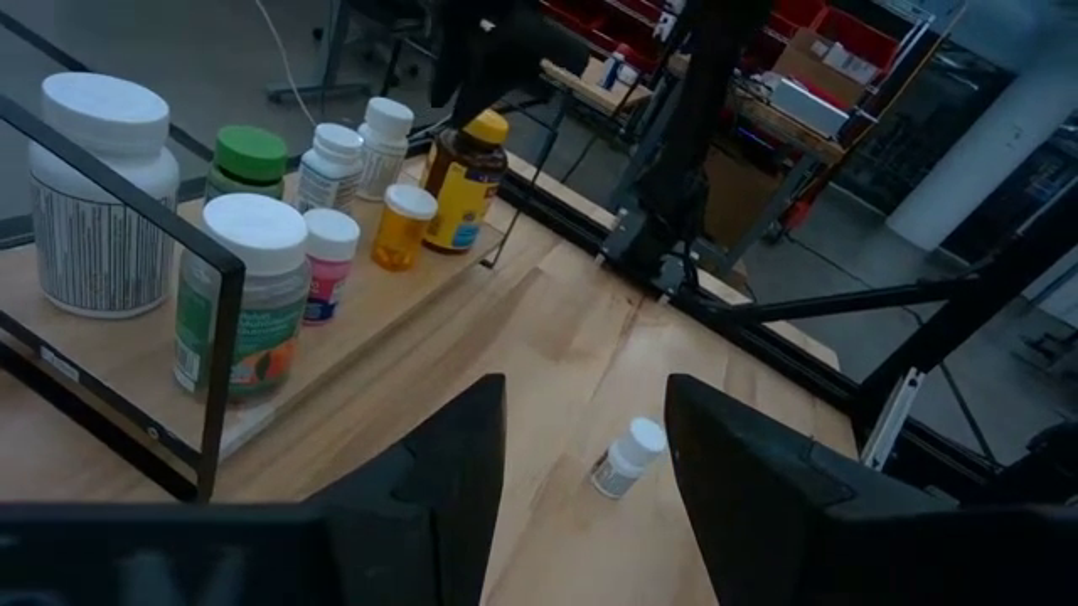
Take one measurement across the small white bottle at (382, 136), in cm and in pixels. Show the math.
Actual size ≈ 10.1 cm
Edge pixels: (369, 200), (391, 99)
Size in the image = √((391 - 369)² + (200 - 99)²) = 103 px
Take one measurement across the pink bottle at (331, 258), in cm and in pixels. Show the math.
Actual size ≈ 8.2 cm
Edge pixels: (331, 209), (331, 318)
Size in the image = 318 - 209 = 109 px
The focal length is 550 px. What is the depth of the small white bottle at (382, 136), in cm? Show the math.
Distance = focal length · actual size / size in the image = 550 · 10.1 / 103 = 53.9 cm
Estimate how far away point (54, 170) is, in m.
0.274
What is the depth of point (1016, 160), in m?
4.411
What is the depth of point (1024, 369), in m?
4.293
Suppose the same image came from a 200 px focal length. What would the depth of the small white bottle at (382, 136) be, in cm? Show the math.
Distance = focal length · actual size / size in the image = 200 · 10.1 / 103 = 19.6 cm
